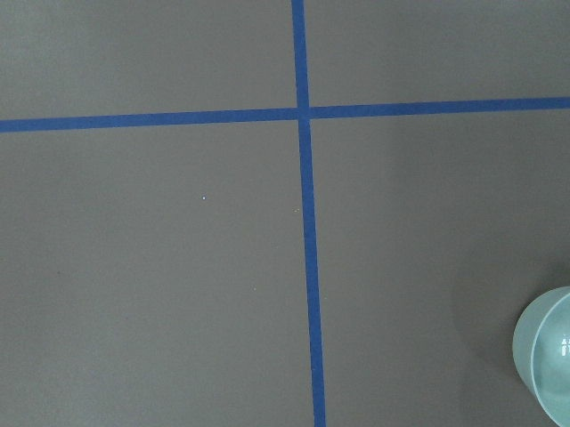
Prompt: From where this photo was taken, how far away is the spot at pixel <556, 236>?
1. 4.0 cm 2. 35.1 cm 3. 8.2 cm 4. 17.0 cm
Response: 2. 35.1 cm

